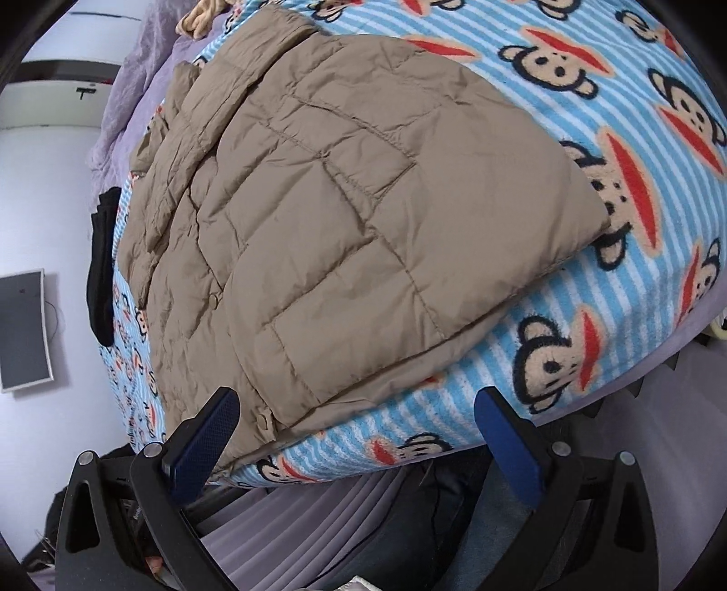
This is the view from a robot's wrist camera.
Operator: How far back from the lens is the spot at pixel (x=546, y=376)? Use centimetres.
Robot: 14.2 cm
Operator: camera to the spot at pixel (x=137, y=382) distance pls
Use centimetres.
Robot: 52.9 cm
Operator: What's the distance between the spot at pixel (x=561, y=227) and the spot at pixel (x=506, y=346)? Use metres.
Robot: 0.082 m
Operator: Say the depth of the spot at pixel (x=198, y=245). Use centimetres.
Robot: 25.3 cm
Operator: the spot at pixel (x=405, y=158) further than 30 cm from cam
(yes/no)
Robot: no
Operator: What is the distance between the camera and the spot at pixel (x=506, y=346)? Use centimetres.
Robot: 15.3 cm
